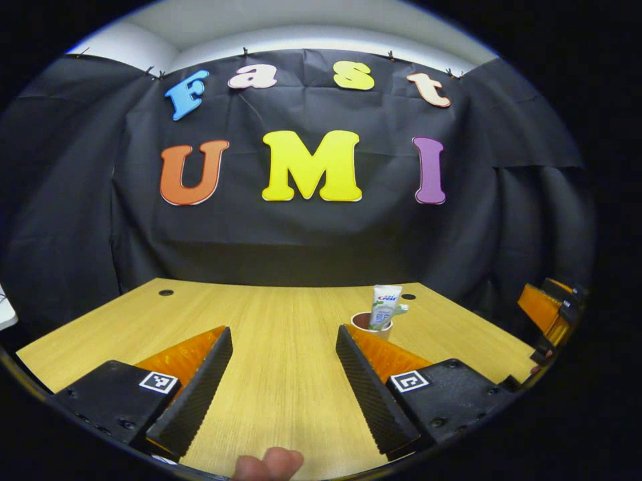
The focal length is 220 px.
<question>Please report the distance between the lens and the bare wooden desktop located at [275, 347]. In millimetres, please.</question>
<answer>350 mm.</answer>
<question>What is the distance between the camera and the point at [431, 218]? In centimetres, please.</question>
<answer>69.0 cm.</answer>
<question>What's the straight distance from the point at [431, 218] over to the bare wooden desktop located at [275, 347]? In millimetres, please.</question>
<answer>667 mm.</answer>
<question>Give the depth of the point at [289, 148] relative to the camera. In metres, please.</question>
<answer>0.591 m.</answer>
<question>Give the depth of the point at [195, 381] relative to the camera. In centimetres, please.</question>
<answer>6.6 cm.</answer>
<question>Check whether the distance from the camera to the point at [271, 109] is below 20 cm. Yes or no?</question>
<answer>No.</answer>
